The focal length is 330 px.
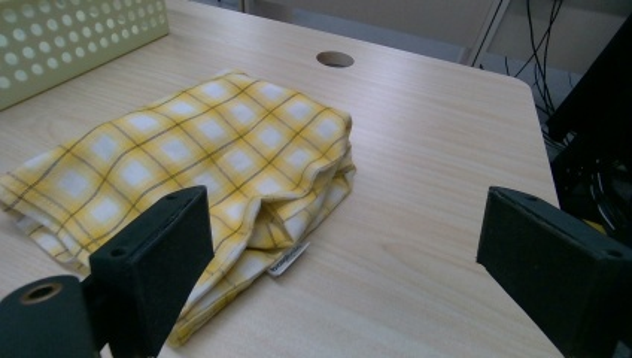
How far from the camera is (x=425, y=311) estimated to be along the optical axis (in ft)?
0.63

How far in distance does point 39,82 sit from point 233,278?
0.29m

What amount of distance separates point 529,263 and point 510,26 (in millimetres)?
1670

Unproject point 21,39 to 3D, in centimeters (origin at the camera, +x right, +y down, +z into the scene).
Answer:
(-25.3, -12.0, 27.8)

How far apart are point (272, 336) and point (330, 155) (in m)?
0.12

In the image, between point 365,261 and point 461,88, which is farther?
point 461,88

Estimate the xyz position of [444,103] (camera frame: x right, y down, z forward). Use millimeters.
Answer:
(148, -86, 370)

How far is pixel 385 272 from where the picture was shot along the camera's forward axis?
0.21 meters

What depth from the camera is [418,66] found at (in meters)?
0.44

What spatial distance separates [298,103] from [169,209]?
0.594 ft

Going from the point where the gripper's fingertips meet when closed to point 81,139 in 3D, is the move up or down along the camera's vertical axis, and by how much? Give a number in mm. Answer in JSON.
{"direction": "up", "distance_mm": 32}

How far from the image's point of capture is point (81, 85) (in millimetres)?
327

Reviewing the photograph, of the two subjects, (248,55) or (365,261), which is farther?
(248,55)

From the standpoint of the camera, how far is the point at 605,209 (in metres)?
1.16

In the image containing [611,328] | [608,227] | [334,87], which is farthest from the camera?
[608,227]

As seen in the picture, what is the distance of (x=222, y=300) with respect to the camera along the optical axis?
176 millimetres

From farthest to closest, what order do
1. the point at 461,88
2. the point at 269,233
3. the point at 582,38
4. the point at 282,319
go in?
the point at 582,38, the point at 461,88, the point at 269,233, the point at 282,319

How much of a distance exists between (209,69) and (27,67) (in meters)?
0.16

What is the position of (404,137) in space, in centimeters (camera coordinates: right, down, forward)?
(8.7, -4.0, 31.5)

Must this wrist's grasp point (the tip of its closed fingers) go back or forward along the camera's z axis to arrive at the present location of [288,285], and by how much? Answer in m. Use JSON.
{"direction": "forward", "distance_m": 0.082}

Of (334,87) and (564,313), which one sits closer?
(564,313)

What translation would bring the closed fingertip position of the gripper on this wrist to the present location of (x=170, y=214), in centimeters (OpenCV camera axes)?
(-4.4, 0.2, -3.4)

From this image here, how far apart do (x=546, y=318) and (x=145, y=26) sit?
1.530 feet

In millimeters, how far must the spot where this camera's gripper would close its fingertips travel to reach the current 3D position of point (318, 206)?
106

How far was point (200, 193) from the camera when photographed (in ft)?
0.30

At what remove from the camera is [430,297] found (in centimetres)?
19.7

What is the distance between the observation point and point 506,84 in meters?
0.42
